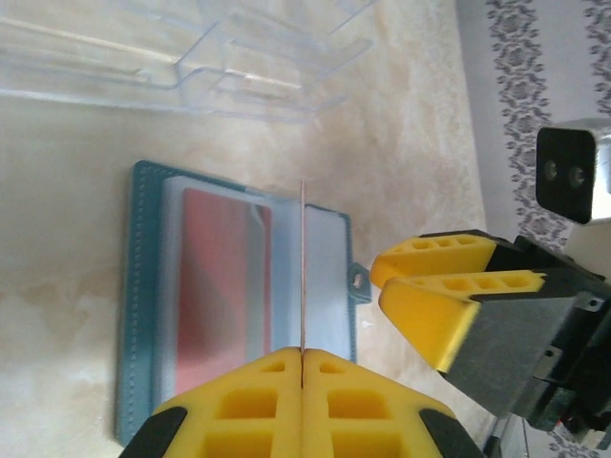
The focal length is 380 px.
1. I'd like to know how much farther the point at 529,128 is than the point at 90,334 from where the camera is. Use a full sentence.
Subtracting the depth of the point at 90,334 from that of the point at 529,128 gives 0.512 meters.
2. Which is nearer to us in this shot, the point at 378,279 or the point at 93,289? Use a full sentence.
Of the point at 93,289 and the point at 378,279, the one nearer the lens is the point at 93,289.
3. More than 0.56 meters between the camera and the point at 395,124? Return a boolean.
false
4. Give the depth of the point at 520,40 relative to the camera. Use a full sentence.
Relative to the camera, the point at 520,40 sits at a depth of 0.641 meters.
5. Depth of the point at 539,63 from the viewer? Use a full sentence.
The point at 539,63 has a depth from the camera of 0.626 meters.
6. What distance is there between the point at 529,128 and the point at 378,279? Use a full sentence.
Going straight from the point at 529,128 to the point at 378,279 covers 0.606 meters.
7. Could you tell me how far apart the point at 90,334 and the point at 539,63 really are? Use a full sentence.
The segment joining the point at 90,334 and the point at 539,63 has a length of 0.761 meters.
